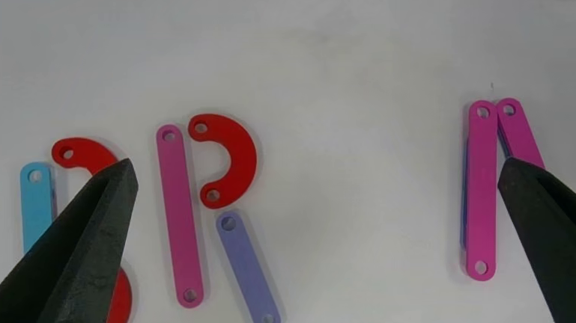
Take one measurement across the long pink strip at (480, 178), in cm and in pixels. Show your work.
Actual span ≈ 13.0 cm
Edges: (479, 280), (481, 100)
Span in pixels = √((481 - 479)² + (280 - 100)²) = 180 px
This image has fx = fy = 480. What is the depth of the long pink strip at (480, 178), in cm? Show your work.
Depth = focal length · actual span / span in pixels = 480 · 13.0 / 180 = 34.7 cm
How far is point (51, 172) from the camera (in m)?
0.34
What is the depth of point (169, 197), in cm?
33.7
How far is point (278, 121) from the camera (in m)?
0.36
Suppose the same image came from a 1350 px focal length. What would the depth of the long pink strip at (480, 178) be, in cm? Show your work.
Depth = focal length · actual span / span in pixels = 1350 · 13.0 / 180 = 97.5 cm
